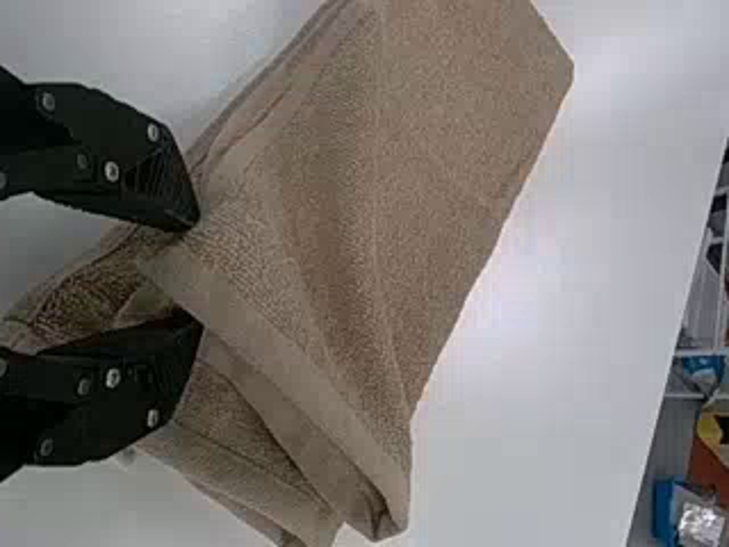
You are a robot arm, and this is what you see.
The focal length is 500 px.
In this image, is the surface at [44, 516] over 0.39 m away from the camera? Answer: no
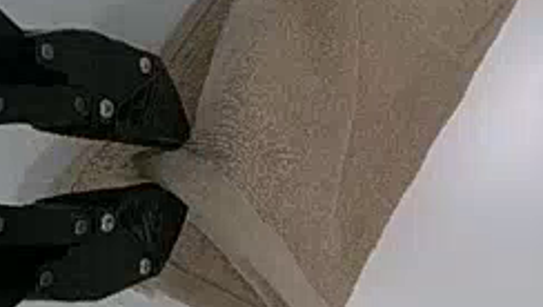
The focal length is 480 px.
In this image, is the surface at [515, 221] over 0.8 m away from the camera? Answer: no
